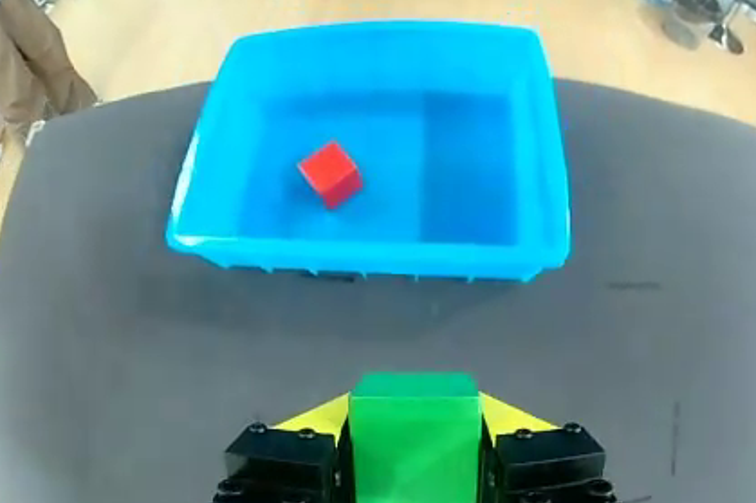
In terms of distance to the camera, which is greater: the small green cube at (x=415, y=446) or the blue plastic box?
Answer: blue plastic box
Tell me if the small red cube at (x=327, y=170) would slide into a 0.8 inches opening without touching the sides. Yes or no?
Answer: No.
Give the depth of the small red cube at (x=327, y=170) relative to the camera. Give it in inches. Roughly is fine.
Answer: 9
Give the 3D distance separating the small green cube at (x=415, y=446) and the blue plastic box at (x=368, y=247). Give it in inches. Roughly is fine.
Answer: 4
